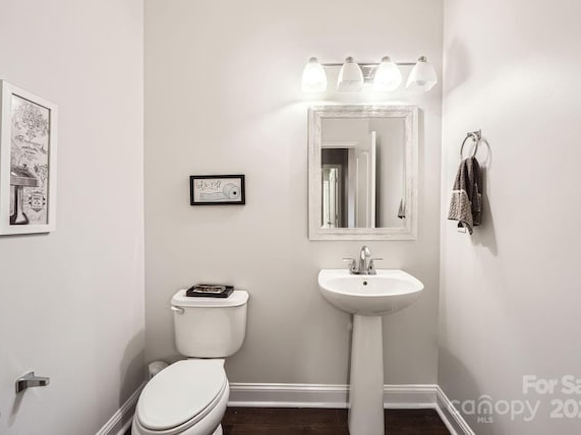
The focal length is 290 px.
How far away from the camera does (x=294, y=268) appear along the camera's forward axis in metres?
1.78

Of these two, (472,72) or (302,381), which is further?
(302,381)

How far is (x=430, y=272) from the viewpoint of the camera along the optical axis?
174cm

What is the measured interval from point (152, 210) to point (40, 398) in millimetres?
1001

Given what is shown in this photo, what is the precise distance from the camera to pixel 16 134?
101 centimetres

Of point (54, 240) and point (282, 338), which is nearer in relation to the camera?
point (54, 240)

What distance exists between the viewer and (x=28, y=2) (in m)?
1.07

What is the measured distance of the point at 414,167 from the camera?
5.66ft

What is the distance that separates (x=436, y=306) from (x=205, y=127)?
180cm

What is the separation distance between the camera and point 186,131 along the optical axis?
5.86ft

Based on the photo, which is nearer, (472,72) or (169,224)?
(472,72)

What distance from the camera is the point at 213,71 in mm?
1767

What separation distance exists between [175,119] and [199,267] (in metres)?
0.92

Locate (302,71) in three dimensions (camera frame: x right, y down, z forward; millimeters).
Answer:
(78, -889, 1754)

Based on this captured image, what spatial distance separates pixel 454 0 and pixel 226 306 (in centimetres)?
212

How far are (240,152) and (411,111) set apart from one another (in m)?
1.06

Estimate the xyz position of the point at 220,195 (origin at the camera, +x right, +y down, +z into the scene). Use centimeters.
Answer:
(-42, -13, 177)

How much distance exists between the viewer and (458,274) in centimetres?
154

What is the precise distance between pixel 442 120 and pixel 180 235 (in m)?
1.75

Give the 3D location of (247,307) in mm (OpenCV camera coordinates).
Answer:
(-260, 556, 1791)

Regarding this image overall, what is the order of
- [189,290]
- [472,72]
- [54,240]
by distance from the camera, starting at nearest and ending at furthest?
[54,240], [472,72], [189,290]

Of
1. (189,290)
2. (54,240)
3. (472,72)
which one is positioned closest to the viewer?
(54,240)

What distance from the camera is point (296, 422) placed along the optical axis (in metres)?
1.65
